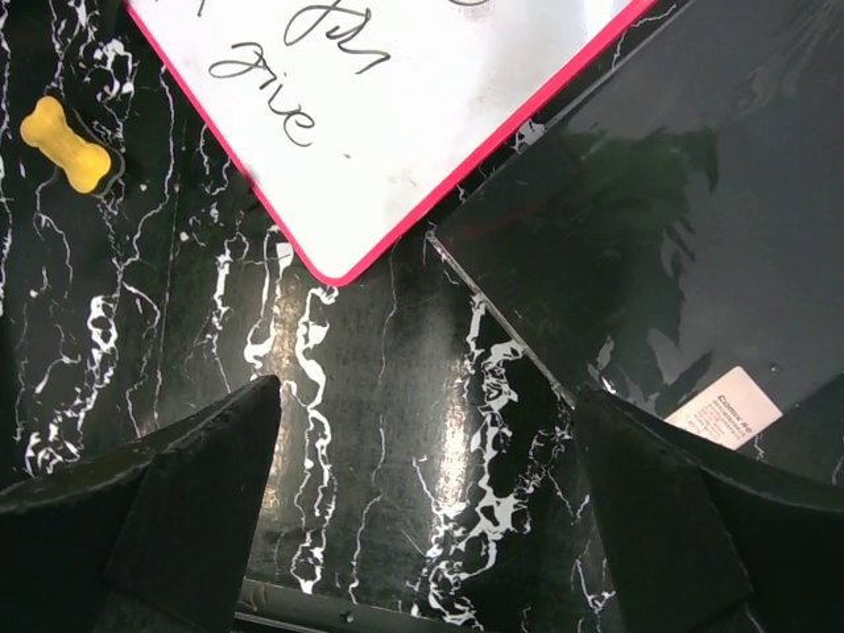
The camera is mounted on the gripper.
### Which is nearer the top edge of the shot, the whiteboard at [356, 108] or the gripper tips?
The whiteboard at [356, 108]

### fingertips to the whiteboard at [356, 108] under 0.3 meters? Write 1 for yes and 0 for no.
1

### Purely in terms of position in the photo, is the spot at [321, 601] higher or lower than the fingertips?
Lower

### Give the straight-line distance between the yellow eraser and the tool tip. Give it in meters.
About 0.385 meters

